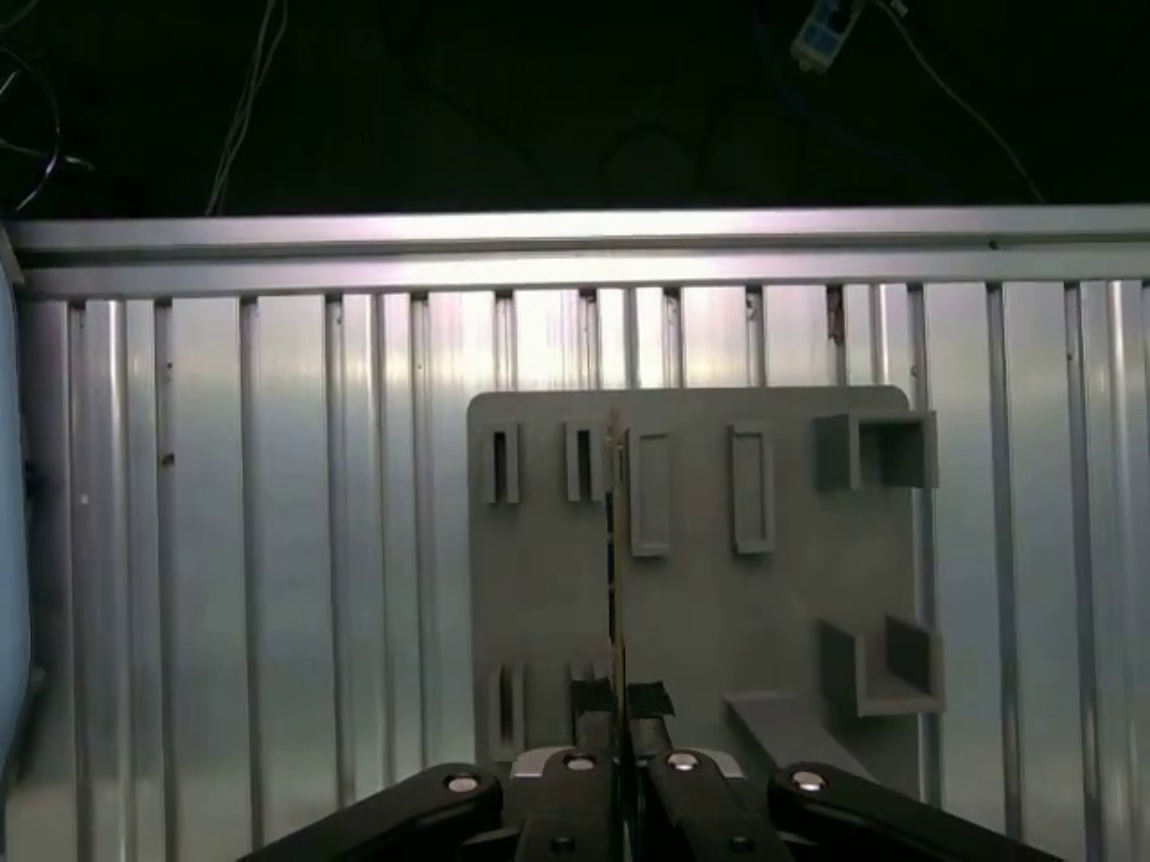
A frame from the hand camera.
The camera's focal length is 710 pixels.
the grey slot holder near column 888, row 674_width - 0.05 m
